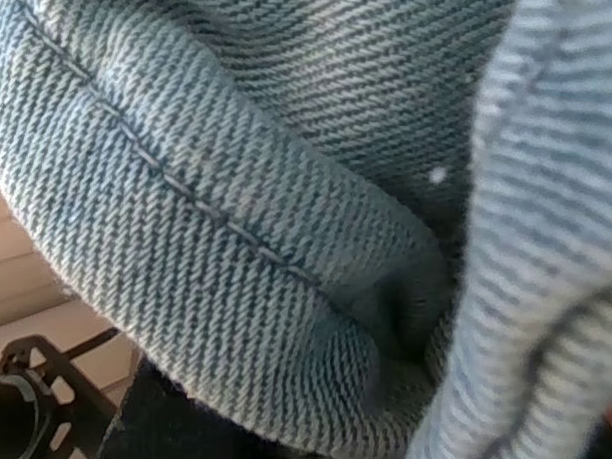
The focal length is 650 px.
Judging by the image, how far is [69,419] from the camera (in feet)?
2.175

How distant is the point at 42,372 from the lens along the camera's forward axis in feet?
2.229

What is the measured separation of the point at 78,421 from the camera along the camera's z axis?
2.162 feet

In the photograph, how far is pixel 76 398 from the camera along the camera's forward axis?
0.671 metres

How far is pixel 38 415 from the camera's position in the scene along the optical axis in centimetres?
65.5
